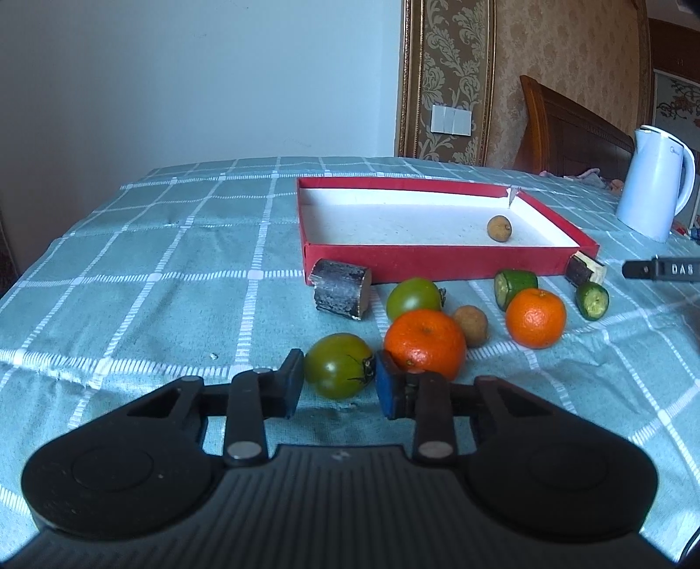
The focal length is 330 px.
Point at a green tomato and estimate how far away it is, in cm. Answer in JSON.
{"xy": [416, 293], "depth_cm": 19.0}
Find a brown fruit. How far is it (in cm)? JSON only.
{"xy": [472, 321], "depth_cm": 18.5}
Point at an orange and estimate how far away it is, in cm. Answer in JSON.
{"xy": [424, 338], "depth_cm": 14.8}
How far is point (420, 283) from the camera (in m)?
0.196
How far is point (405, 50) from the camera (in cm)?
74.6
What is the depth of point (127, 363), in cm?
16.0
